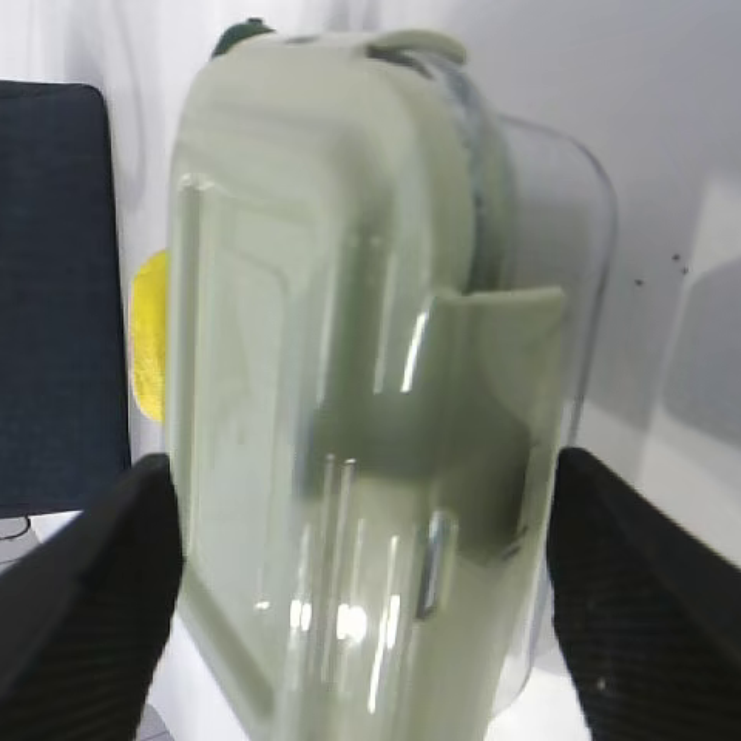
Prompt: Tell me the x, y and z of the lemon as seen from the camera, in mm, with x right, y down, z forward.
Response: [-71, 3, 247]

